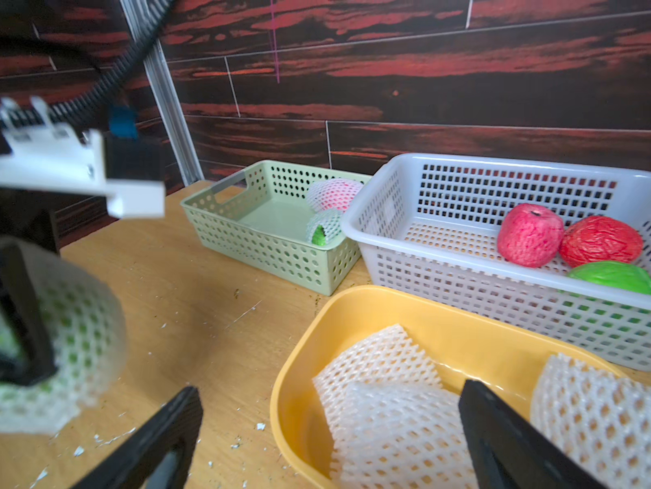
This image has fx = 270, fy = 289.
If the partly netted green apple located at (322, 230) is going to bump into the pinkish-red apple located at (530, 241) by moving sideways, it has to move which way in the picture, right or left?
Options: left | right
right

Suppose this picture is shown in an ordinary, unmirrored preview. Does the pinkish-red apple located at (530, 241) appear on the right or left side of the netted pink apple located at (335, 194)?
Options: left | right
right

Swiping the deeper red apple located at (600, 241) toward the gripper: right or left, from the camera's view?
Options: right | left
left

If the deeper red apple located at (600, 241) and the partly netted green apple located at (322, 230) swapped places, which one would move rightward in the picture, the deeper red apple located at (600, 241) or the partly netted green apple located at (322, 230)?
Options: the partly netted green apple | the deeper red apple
the partly netted green apple

